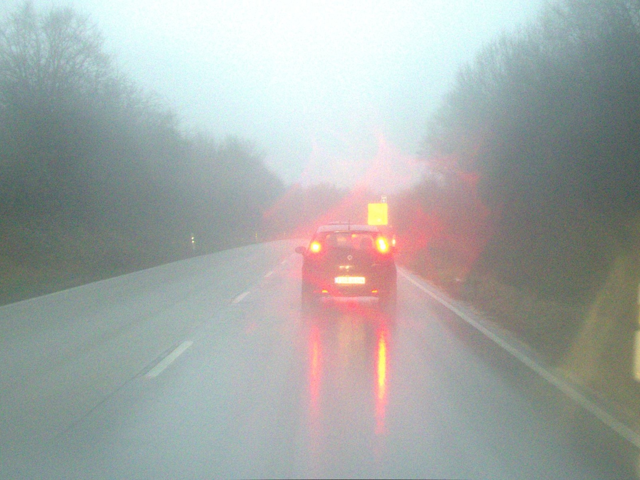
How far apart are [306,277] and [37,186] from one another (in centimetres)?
2671

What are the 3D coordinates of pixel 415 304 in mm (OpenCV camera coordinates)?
(1576, 1059, 22673)

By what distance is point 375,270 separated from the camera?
2286cm

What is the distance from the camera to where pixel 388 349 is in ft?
75.1

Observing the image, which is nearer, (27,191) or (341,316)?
(341,316)

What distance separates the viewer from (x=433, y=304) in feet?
74.3

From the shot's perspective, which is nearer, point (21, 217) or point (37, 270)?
point (37, 270)

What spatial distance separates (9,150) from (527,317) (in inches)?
1191

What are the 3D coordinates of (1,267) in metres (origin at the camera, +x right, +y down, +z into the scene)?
(-8.09, 0.68, 34.99)

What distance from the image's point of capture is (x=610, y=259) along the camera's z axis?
42.2 feet

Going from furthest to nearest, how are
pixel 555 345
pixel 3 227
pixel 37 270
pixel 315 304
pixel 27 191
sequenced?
pixel 27 191, pixel 3 227, pixel 37 270, pixel 315 304, pixel 555 345

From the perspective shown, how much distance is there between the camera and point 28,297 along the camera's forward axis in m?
25.4

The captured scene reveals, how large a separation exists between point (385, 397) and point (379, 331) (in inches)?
46.1

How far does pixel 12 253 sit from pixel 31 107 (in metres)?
17.7

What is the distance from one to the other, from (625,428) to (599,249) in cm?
294

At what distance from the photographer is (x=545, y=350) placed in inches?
650

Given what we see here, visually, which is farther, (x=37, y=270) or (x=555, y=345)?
(x=37, y=270)

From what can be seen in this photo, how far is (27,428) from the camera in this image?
1009 centimetres

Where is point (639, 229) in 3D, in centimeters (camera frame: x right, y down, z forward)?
(299, -10, 1276)

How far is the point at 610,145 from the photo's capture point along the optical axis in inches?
1653

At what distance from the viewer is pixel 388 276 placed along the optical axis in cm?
2286

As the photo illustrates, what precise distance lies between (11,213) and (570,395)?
30.3 m

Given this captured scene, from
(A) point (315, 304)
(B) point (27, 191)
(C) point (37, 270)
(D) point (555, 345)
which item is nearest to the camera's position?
(D) point (555, 345)
